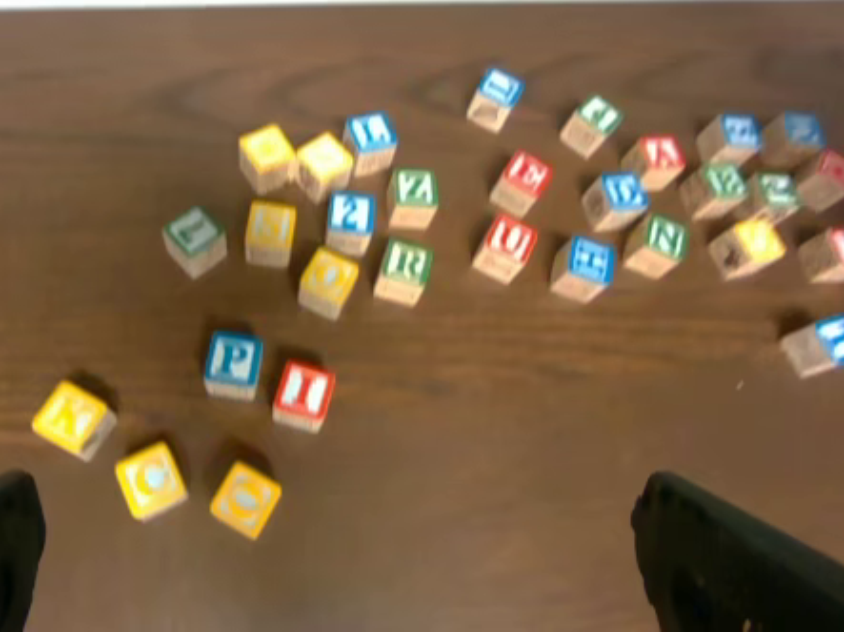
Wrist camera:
**Tell me if the blue block at pixel (237, 349) would slide into a 70 millimeters opening without touching the sides.**
Yes.

**Determine the physical width of the yellow block at pixel (147, 471). Roughly is fine.**
That'd be about 30 millimeters.

